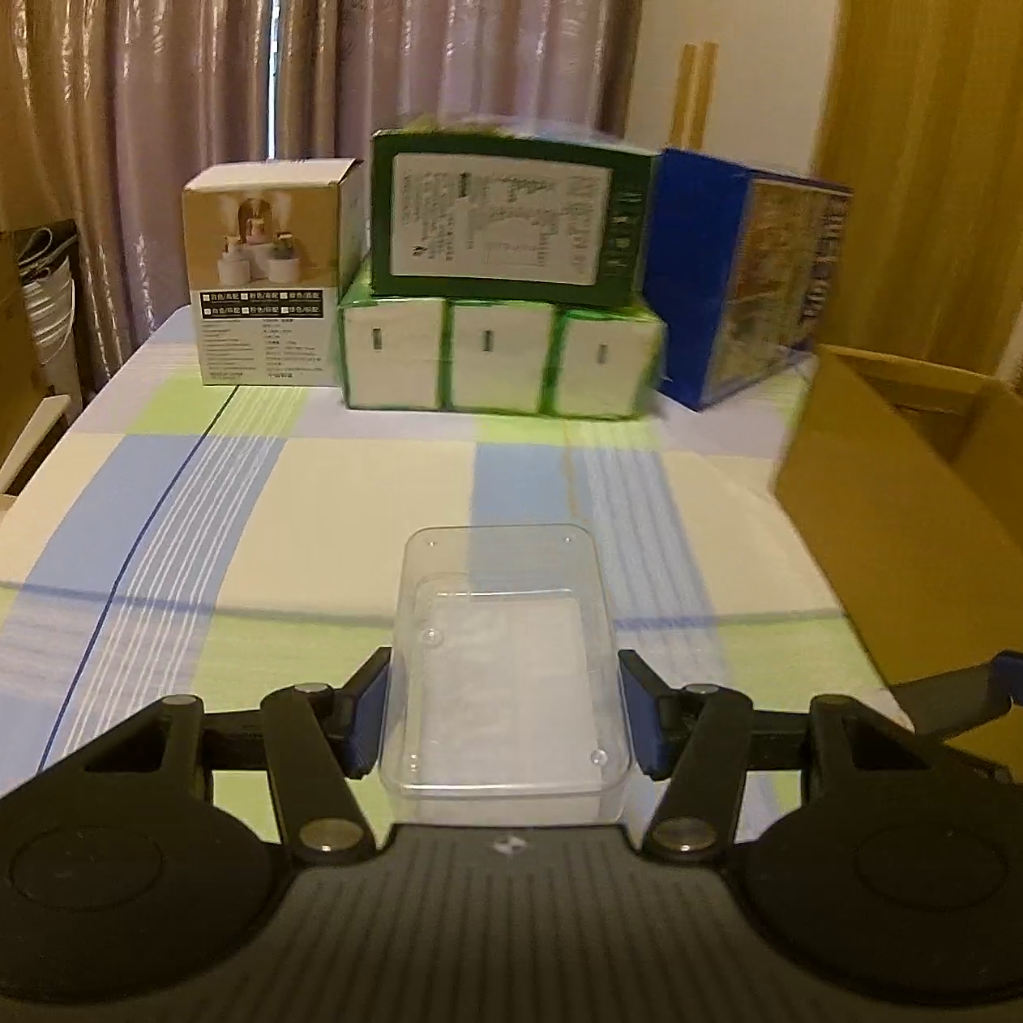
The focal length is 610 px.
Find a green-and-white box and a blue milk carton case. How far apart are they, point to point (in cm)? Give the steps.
Green-and-white box: pixel (392, 338), depth ~ 44.2 cm
Blue milk carton case: pixel (743, 246), depth ~ 43.6 cm
Gap across the image ~ 29.4 cm
Depth gap = 44.2 - 43.6 = 0.6 cm
Straight-line distance = sqrt(gap across the image**2 + depth gap**2) = sqrt(29.4**2 + 0.6**2) = 29.4 cm
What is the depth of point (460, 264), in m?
0.414
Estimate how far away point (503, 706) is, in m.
0.128
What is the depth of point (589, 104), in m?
1.163
